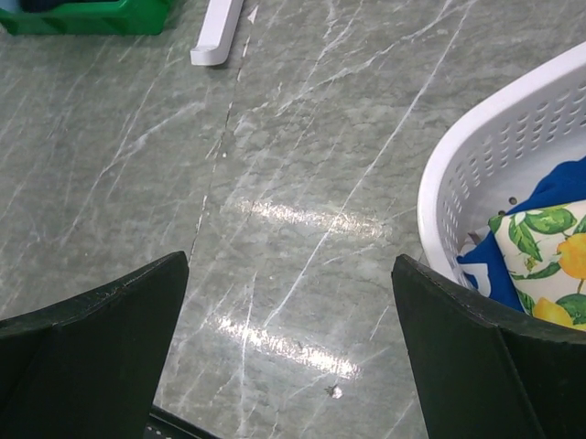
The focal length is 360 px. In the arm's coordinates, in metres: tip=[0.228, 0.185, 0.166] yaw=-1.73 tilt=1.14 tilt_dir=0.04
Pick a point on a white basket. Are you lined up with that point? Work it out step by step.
White basket: pixel (495, 155)
Going straight down, the gripper lands at: (372, 279)
Gap right in the image ≈ 0.094 m
Gap up in the image ≈ 0.077 m
Image right, in the arm's axes = (cos(yaw), sin(yaw)) = (cos(-1.73), sin(-1.73)) = (-0.159, -0.987)
Image up, in the arm's axes = (-sin(yaw), cos(yaw)) = (0.987, -0.159)
Move = gap right · image right + gap up · image up = 0.094 · (-0.159, -0.987) + 0.077 · (0.987, -0.159) = (0.061, -0.105) m
Target = tip + move = (0.228, 0.185) + (0.061, -0.105) = (0.289, 0.080) m
Length of the move = √(0.061² + (-0.105)²) = 0.121 m
Lined up (within 0.02 m)? 0.121 ≥ 0.02, so no
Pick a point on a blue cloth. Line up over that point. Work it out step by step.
Blue cloth: pixel (562, 187)
Going straight down, the gripper lands at: (372, 279)
Gap right in the image ≈ 0.129 m
Gap up in the image ≈ 0.052 m
Image right, in the arm's axes = (cos(yaw), sin(yaw)) = (cos(-1.73), sin(-1.73)) = (-0.159, -0.987)
Image up, in the arm's axes = (-sin(yaw), cos(yaw)) = (0.987, -0.159)
Move = gap right · image right + gap up · image up = 0.129 · (-0.159, -0.987) + 0.052 · (0.987, -0.159) = (0.031, -0.136) m
Target = tip + move = (0.228, 0.185) + (0.031, -0.136) = (0.259, 0.049) m
Length of the move = √(0.031² + (-0.136)²) = 0.139 m
Already lined up (within 0.02 m)? 0.139 ≥ 0.02, so no
